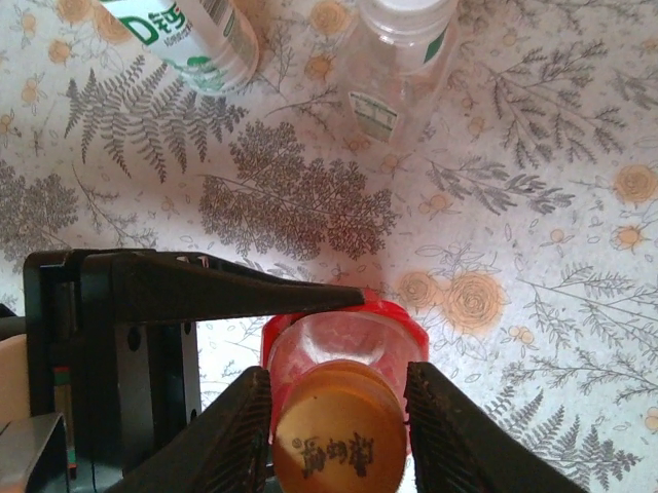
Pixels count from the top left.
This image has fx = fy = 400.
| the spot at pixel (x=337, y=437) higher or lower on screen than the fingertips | lower |
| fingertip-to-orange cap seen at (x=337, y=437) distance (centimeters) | 1.5 |
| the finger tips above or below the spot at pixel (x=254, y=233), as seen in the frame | below |
